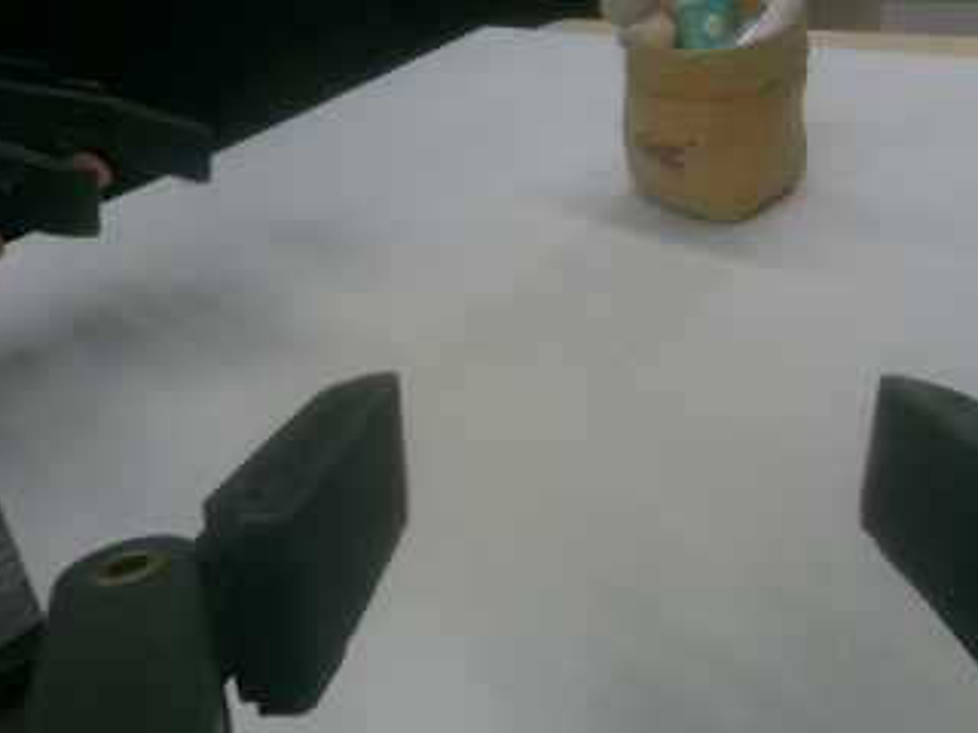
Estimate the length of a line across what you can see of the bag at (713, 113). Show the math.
Actual span ~ 7.7 cm
Edge pixels: (625, 113), (802, 113)
Span in the image = 802 - 625 = 177 px
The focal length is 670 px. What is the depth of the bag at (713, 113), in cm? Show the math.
Distance = focal length * actual span / span in the image = 670 * 7.7 / 177 = 29.1 cm
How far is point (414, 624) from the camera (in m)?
0.180
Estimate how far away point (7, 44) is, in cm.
92.6
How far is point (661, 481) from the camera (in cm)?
20.1
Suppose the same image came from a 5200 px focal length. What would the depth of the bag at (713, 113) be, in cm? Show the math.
Distance = focal length * actual span / span in the image = 5200 * 7.7 / 177 = 226.2 cm
